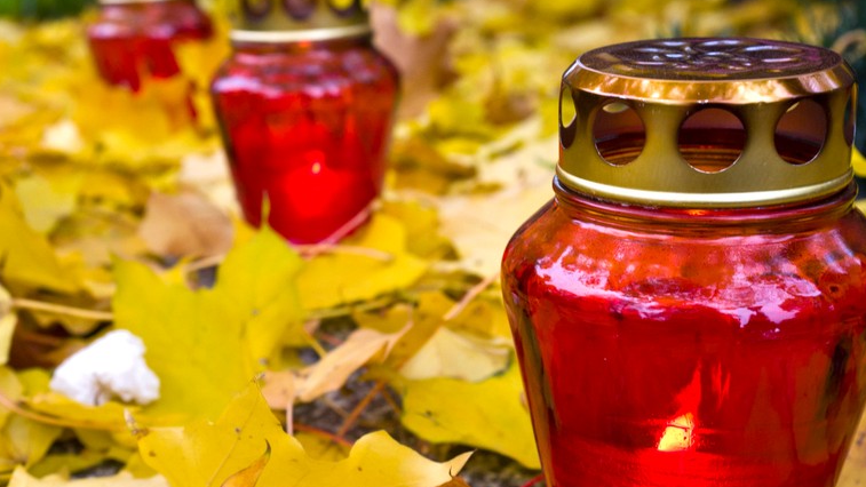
- what is the distance from camera to point (x=324, y=36) minus the distance to the red grave candle at (x=696, y=341)
- 30.7cm
- what is the distance from camera to the white crumpled paper at (x=108, y=372) minus the distance to point (x=412, y=479)
- 12.7cm
- what is the distance from camera to point (x=195, y=372) minus the distance to the fallen leaf at (x=287, y=458)
- 13.1cm
- the depth at the gold plastic lid at (x=707, y=122)?
- 42.7cm
- Looking at this photo, what's the depth of point (x=187, y=444)?
- 45.0cm
